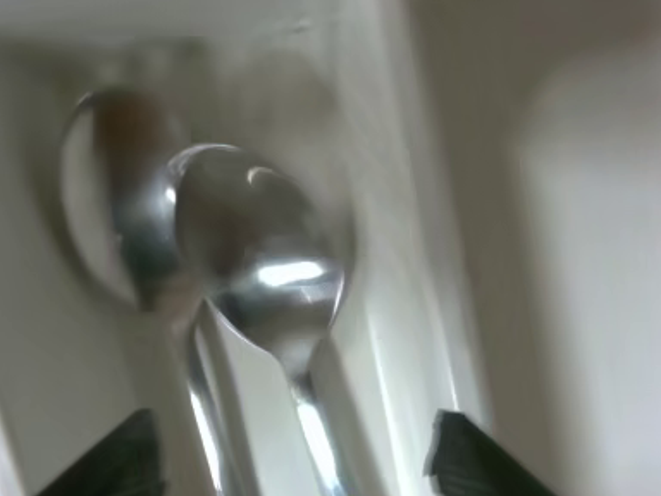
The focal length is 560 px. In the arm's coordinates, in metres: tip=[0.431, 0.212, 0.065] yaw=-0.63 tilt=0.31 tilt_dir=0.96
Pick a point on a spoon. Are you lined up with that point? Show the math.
Spoon: at (262, 262)
Where the gripper would land: (296, 333)
Offset right in the picture ≈ -0.009 m
Offset up in the picture ≈ 0.021 m
Picture right, in the arm's axes = (cos(yaw), sin(yaw)) = (cos(-0.63), sin(-0.63)) = (0.808, -0.589)
Picture up, in the arm's axes = (-sin(yaw), cos(yaw)) = (0.589, 0.808)
Move = offset right × picture right + offset up × picture up = -0.009 × (0.808, -0.589) + 0.021 × (0.589, 0.808) = (0.005, 0.022) m
Goal = tip + move = (0.431, 0.212) + (0.005, 0.022) = (0.436, 0.234) m
Length of the move = √(0.005² + 0.022²) = 0.023 m
Lined up (within 0.02 m)? 0.023 ≥ 0.02, so no
